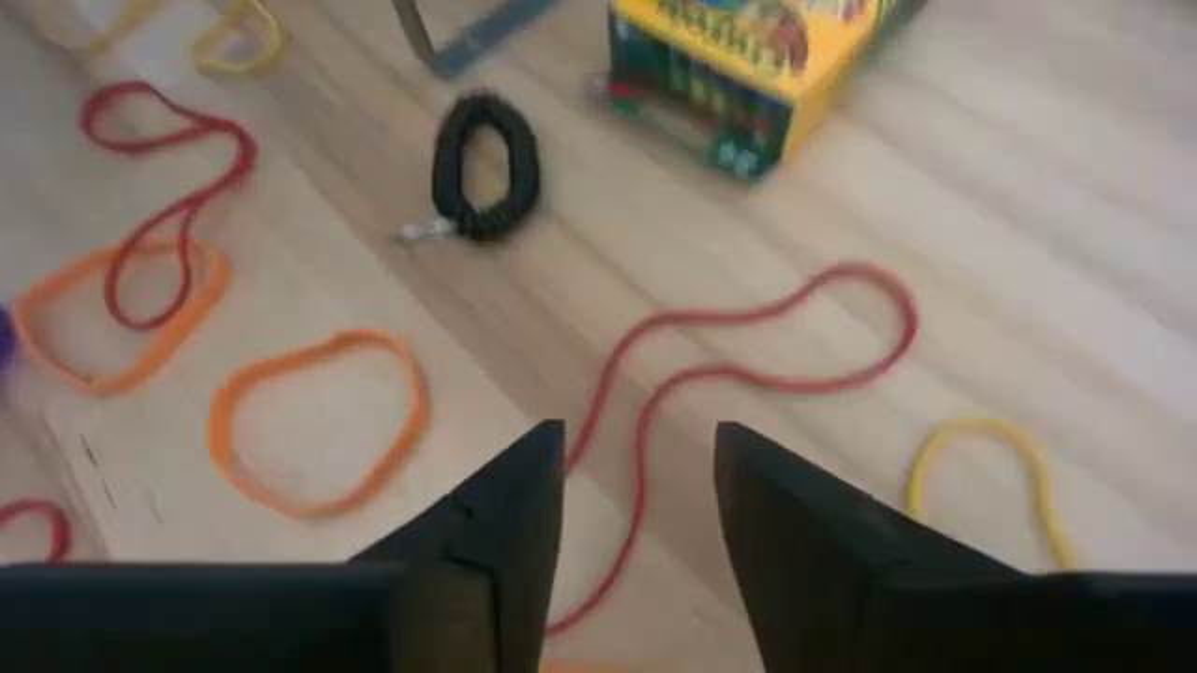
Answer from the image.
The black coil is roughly 35 mm across.
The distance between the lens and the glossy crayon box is 181 mm.
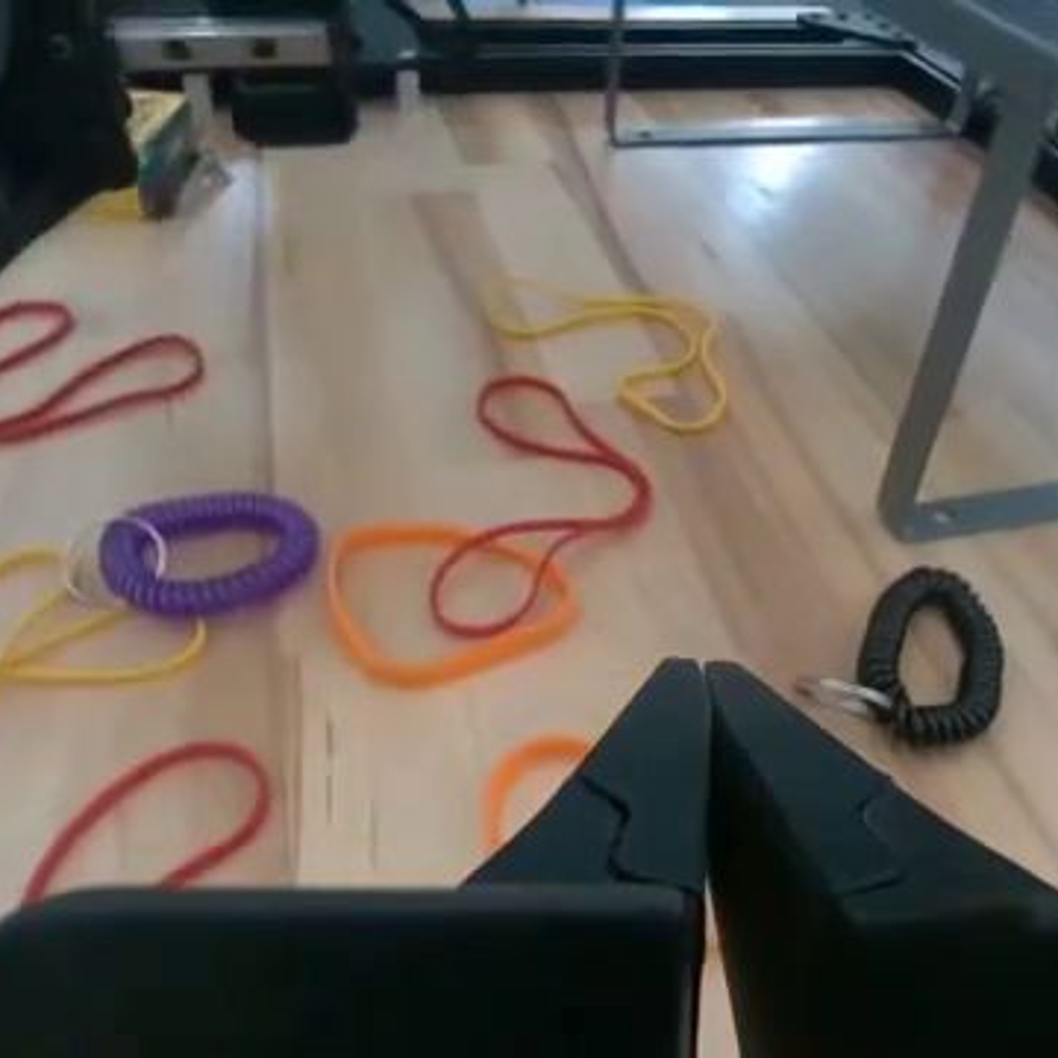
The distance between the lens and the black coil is 222 mm.
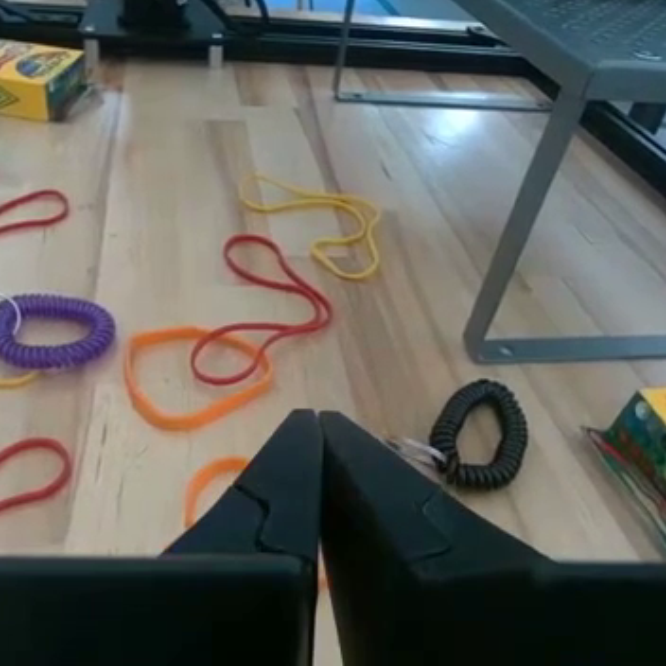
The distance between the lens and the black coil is 227 mm.
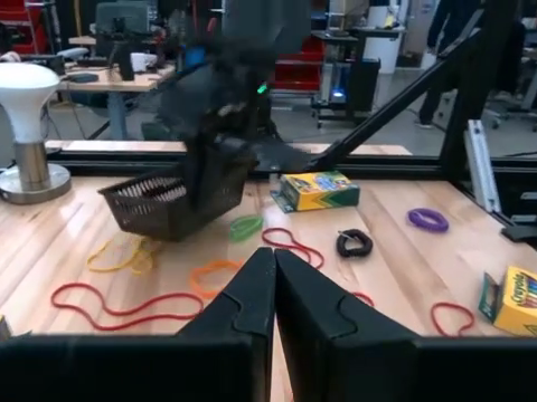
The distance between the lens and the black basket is 366 mm.
